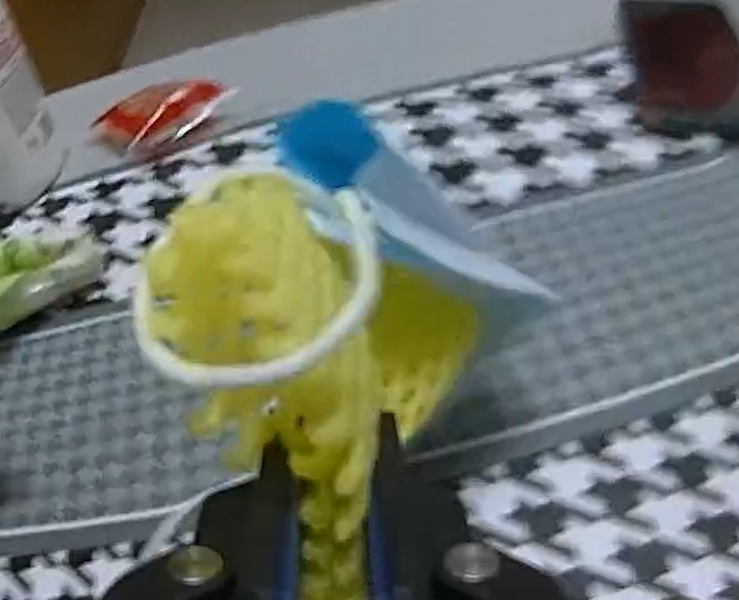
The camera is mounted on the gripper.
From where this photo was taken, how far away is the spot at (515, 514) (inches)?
approx. 7.7 inches
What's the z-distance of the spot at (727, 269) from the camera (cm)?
approx. 24.6 centimetres
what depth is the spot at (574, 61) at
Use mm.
approx. 383 millimetres
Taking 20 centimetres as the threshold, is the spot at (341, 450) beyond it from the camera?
no
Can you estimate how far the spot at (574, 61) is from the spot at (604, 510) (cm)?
approx. 28.6 centimetres
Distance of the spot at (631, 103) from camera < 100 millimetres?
no
